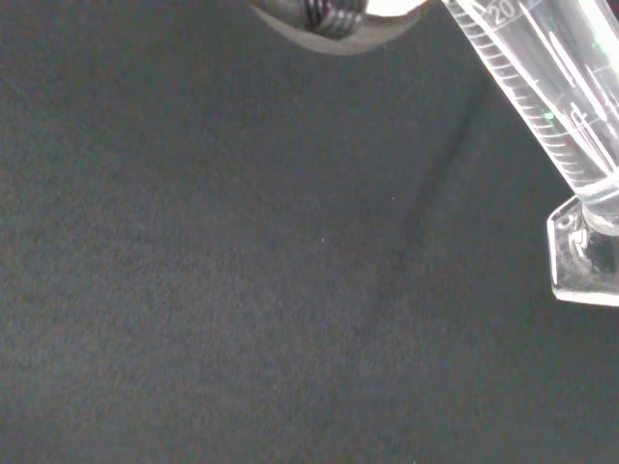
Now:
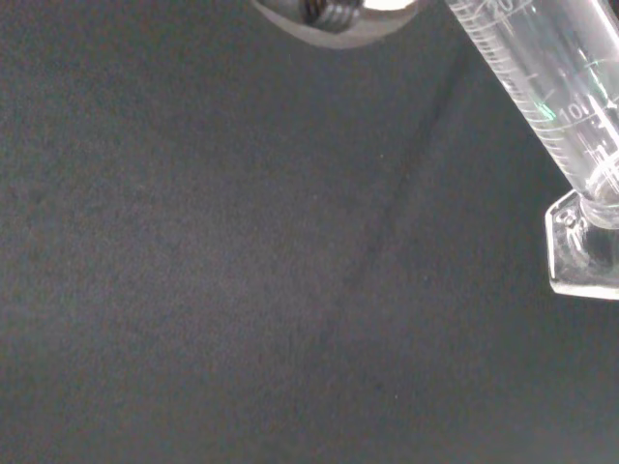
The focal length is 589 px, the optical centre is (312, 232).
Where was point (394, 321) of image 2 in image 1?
[410, 377]
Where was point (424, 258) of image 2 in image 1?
[441, 308]
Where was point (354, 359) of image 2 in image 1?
[367, 418]
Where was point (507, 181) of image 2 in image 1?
[530, 226]
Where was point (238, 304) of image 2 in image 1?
[241, 354]
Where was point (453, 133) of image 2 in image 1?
[469, 175]
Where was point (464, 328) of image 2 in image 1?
[489, 387]
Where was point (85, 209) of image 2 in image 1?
[84, 249]
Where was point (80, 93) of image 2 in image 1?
[83, 131]
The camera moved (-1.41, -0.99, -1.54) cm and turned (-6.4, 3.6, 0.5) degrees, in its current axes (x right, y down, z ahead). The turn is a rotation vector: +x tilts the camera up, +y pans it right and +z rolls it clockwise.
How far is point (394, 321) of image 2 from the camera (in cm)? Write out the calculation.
Same point in image 1: (410, 377)
Lens distortion: small
With the camera's turn undone = (410, 377) rotated by (6.4, -3.6, -0.5) degrees = (372, 307)
Disparity in x = 372 - 394 = -22 px
Pixels from centre = 372 - 312 = 60 px
Depth = (focal length * move right - pixels from centre * move ahead) / disparity = (589 * (-1.41) - 60 * (-1.54)) / (-22) = (-830.49 - (-92.4)) / (-22) = -738.09 / (-22) = 33.5 cm
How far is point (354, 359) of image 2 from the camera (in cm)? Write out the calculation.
Same point in image 1: (367, 418)
Lens distortion: small
With the camera's turn undone = (367, 418) rotated by (6.4, -3.6, -0.5) degrees = (330, 347)
Disparity in x = 330 - 354 = -24 px
Pixels from centre = 330 - 312 = 18 px
Depth = (focal length * move right - pixels from centre * move ahead) / disparity = (589 * (-1.41) - 18 * (-1.54)) / (-24) = (-830.49 - (-27.72)) / (-24) = -802.77 / (-24) = 33.4 cm
